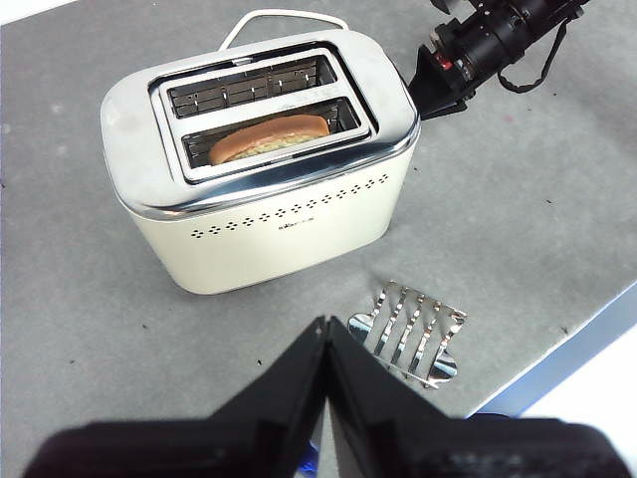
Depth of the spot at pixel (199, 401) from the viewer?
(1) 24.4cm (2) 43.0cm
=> (2) 43.0cm
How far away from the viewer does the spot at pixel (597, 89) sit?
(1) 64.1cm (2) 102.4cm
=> (1) 64.1cm
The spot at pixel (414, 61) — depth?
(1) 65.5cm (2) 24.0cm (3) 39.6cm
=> (1) 65.5cm
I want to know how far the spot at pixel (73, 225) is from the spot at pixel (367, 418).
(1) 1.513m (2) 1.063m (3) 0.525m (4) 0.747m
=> (3) 0.525m
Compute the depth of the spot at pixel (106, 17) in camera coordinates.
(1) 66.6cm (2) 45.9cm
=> (1) 66.6cm
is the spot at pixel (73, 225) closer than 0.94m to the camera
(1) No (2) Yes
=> (2) Yes
